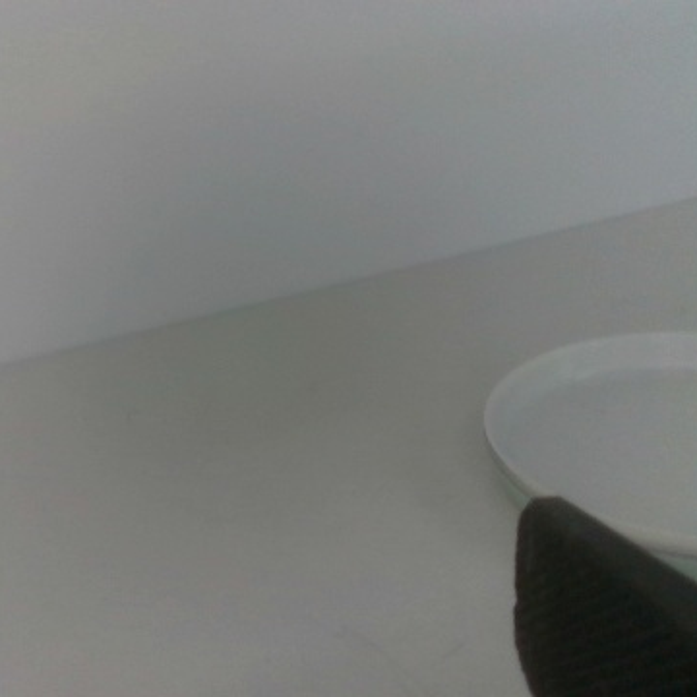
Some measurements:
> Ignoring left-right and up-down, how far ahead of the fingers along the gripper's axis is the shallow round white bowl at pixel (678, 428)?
32.7 centimeters
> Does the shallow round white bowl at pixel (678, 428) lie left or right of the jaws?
right
